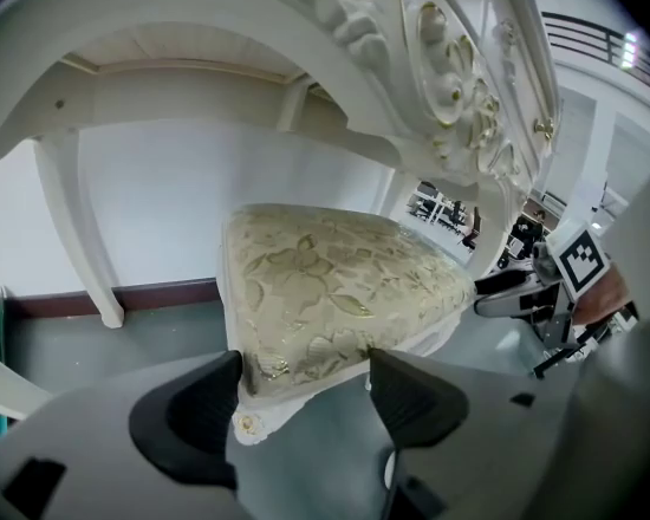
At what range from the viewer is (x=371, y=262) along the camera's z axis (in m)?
0.13

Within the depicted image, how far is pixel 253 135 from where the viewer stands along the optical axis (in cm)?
34.4

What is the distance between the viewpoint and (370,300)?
0.11m

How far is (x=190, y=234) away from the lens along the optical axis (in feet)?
1.31

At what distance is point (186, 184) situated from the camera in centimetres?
32.8

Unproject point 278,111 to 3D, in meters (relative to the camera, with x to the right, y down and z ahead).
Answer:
(-0.098, -0.338, 0.331)

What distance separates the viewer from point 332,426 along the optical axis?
378mm

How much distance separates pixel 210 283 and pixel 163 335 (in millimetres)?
223

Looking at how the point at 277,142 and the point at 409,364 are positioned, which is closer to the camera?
the point at 409,364

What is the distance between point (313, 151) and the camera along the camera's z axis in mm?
444

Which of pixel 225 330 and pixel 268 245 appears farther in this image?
pixel 225 330

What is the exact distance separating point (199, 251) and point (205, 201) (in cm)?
15.2

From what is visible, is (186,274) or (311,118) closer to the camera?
(311,118)

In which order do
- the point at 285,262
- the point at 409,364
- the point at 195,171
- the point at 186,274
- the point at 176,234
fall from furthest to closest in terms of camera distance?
the point at 186,274 → the point at 176,234 → the point at 195,171 → the point at 285,262 → the point at 409,364

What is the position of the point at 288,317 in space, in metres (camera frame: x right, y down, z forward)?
(-0.018, 0.030, 0.088)

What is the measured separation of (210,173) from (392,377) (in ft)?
1.56

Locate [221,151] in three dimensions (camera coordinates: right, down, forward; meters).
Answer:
(-0.227, -0.248, 0.330)

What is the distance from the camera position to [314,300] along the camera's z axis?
3.86 inches

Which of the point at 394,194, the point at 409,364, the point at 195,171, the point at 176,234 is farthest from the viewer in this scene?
the point at 394,194

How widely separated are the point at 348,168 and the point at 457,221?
19.093ft

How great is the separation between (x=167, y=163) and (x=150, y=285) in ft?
1.22

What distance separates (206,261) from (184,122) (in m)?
0.38

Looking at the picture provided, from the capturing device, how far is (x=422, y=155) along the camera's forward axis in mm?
85
